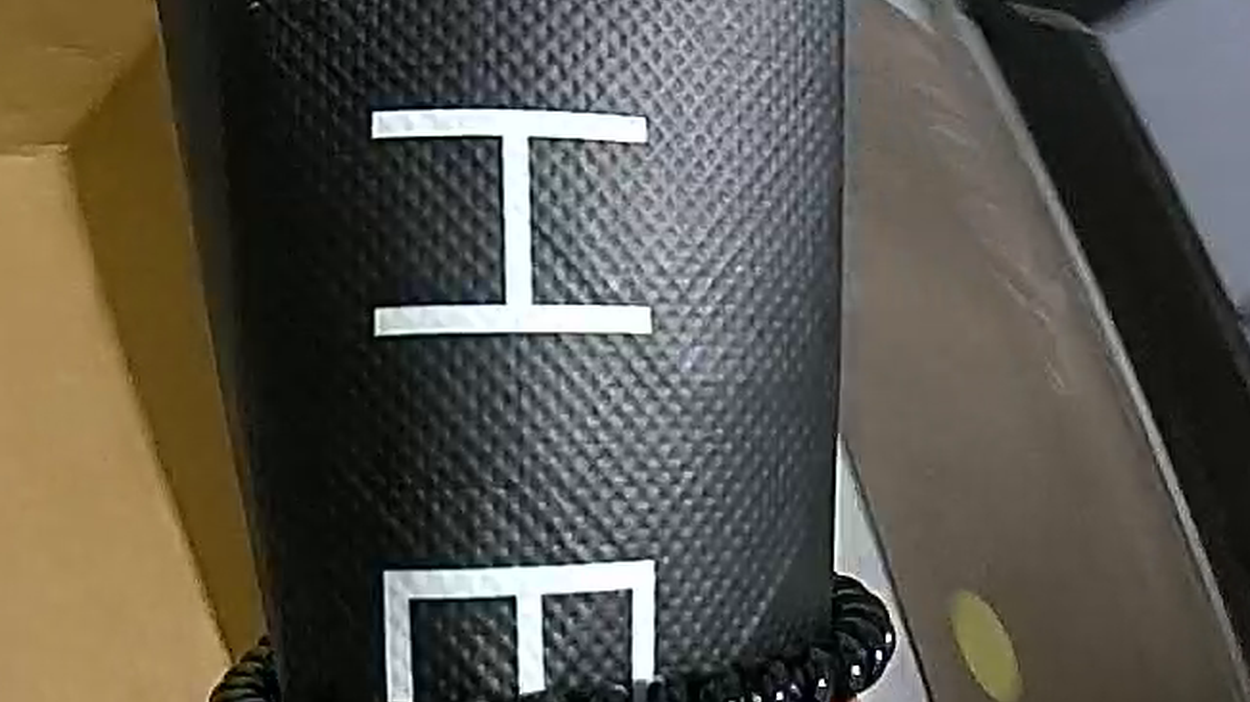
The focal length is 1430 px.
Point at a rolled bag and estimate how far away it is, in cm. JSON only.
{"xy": [514, 390], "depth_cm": 8.6}
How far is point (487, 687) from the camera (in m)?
0.091
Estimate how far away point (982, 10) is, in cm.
101.7
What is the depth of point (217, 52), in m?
0.081
